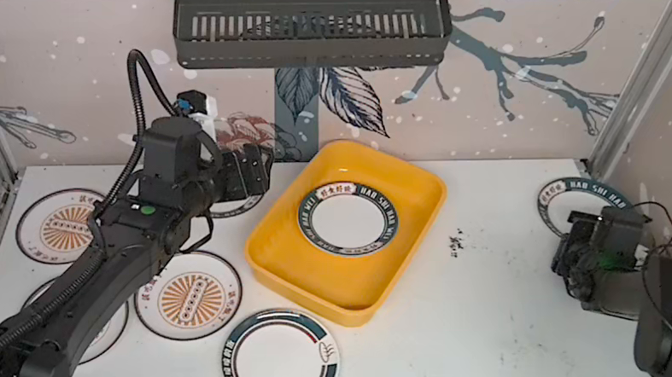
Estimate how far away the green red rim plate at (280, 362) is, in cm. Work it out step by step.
Actual size ≈ 18.8 cm
Edges: (218, 362), (341, 362)
Size in pixels = 341 − 218 = 123 px
Focal length ≈ 620 px
Depth = focal length × actual size / size in pixels = 620 × 18.8 / 123 = 94.8 cm
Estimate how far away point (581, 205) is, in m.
1.157
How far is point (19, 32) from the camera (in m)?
1.039
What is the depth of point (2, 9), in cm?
100.6
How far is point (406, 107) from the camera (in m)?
1.171
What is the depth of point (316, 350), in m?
0.966
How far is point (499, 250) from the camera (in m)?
1.104
